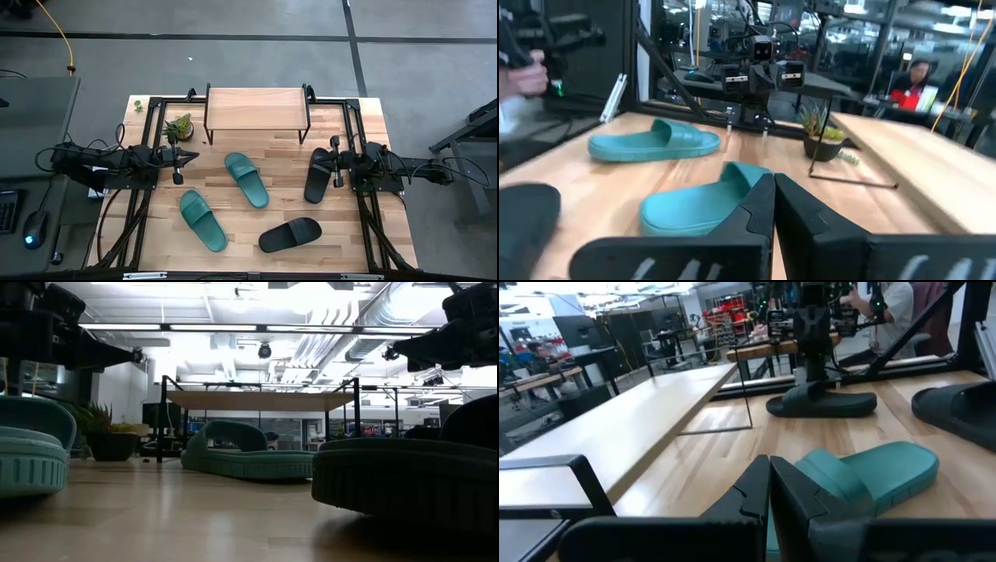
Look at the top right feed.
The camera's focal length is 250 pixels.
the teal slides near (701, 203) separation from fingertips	26.0 centimeters
